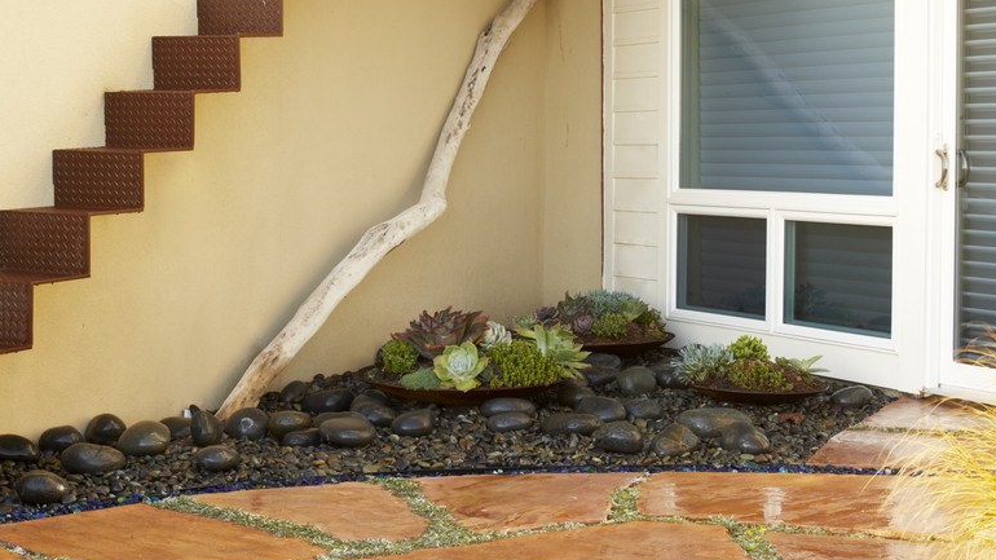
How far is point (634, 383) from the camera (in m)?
5.438
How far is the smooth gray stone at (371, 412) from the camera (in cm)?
509.4
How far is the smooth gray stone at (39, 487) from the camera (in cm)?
411.7
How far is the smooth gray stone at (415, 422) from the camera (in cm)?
488.7
